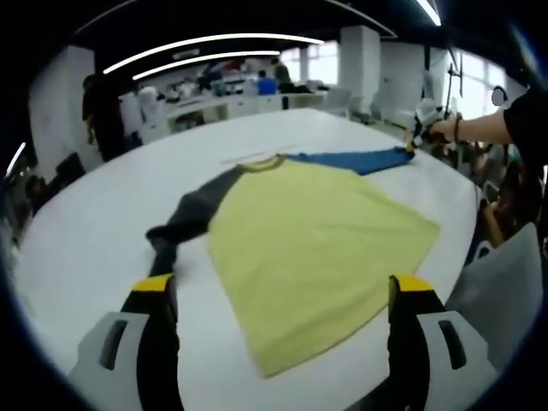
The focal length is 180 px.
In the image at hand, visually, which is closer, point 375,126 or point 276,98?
point 276,98

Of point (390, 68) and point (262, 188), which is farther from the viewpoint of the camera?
point (390, 68)

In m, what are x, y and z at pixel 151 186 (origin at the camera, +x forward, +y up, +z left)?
(0.421, 0.045, 0.369)

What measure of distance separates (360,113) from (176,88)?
5201 millimetres

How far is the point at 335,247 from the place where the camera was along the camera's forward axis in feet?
0.821

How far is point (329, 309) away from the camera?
0.178 metres

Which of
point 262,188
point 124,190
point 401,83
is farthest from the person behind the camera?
point 401,83

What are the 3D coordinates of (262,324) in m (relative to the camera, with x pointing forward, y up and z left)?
(0.169, -0.136, 0.020)

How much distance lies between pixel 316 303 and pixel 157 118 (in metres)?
2.376

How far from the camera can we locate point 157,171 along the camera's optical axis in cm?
49.4

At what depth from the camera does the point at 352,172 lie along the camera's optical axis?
0.410 m

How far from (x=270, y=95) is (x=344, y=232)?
8.339 ft

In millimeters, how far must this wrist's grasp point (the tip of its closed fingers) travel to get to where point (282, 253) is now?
126

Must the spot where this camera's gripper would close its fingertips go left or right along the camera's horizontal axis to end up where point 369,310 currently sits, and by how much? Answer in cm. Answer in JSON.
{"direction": "right", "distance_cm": 10.8}

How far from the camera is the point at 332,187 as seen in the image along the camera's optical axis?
37.1 centimetres

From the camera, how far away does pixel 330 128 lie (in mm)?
764

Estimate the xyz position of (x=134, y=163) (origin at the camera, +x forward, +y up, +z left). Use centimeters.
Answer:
(59.6, 17.2, 64.9)

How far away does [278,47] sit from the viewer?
4.559 metres

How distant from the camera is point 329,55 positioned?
12.394ft

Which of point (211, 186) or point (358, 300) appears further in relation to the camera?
point (211, 186)

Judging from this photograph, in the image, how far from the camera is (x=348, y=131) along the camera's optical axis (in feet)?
2.387

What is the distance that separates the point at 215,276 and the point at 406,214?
35.0 centimetres

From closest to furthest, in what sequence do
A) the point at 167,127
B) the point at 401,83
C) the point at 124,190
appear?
the point at 124,190 → the point at 167,127 → the point at 401,83

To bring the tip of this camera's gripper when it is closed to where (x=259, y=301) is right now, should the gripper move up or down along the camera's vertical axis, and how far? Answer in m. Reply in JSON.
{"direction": "down", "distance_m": 0.068}

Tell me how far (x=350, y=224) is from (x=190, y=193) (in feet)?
1.066

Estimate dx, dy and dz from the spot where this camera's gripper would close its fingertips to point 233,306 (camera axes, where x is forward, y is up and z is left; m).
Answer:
(0.063, -0.074, 0.054)

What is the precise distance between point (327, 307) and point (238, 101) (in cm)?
241.7
